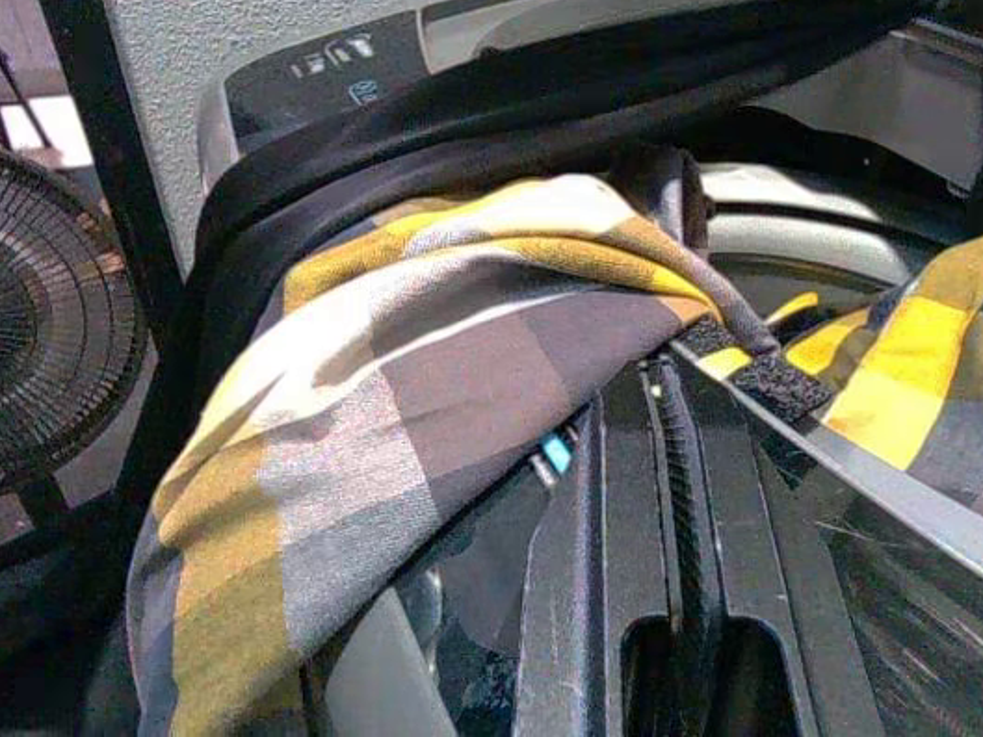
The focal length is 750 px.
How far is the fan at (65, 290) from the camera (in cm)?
69.7
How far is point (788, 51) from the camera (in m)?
0.240
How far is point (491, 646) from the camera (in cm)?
11.2
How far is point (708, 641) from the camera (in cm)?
6.9
